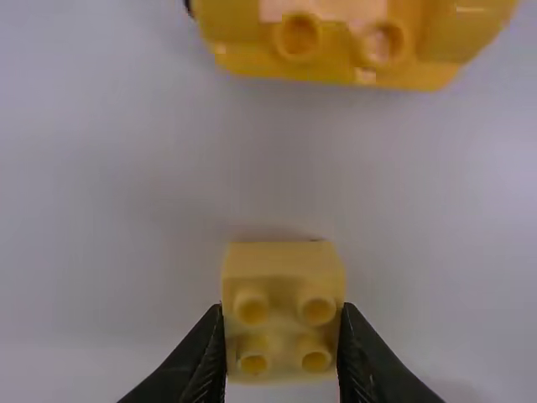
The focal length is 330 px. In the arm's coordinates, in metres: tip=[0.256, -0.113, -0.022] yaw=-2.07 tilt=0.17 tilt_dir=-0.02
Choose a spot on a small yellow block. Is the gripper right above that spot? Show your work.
Small yellow block: at (283, 264)
Where the gripper would land: (277, 323)
Error right in the image ≈ 0.002 m
Error up in the image ≈ 0.021 m
Image right, in the arm's axes = (cos(yaw), sin(yaw)) = (cos(-2.07), sin(-2.07)) = (-0.479, -0.878)
Image up, in the arm's axes = (-sin(yaw), cos(yaw)) = (0.878, -0.479)
Move = error right × image right + error up × image up = 0.002 × (-0.479, -0.878) + 0.021 × (0.878, -0.479) = (0.017, -0.012) m
Target = tip + move = (0.256, -0.113) + (0.017, -0.012) = (0.273, -0.125) m
Distance to move = √(0.017² + (-0.012)²) = 0.021 m
Lined up (within 0.02 m)? 0.021 ≥ 0.02, so no
